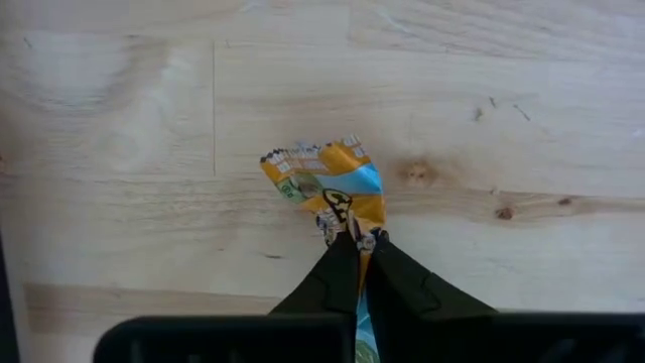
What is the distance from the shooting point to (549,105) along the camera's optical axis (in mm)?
118

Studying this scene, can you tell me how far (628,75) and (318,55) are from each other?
0.365 feet

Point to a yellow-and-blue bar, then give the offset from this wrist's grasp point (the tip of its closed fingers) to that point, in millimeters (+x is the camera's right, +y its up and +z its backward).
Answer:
(334, 184), offset (-7, 19, 7)

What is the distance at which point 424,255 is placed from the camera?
13.1 centimetres

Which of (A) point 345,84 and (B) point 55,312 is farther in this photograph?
(B) point 55,312

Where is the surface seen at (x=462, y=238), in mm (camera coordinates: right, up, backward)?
(54, -21, -129)

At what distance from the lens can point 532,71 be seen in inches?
4.57

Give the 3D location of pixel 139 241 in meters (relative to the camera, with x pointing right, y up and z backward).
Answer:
(-0.075, -0.023, -0.131)

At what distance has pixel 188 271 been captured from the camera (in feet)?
0.44

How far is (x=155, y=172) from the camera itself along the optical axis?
0.410 ft

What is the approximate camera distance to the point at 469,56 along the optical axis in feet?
0.38

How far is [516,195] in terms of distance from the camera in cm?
12.6

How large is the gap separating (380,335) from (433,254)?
59 millimetres

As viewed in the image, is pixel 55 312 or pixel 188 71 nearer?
pixel 188 71

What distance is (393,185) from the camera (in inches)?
4.93

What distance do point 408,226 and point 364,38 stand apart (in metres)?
0.07

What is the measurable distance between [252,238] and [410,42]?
94 millimetres
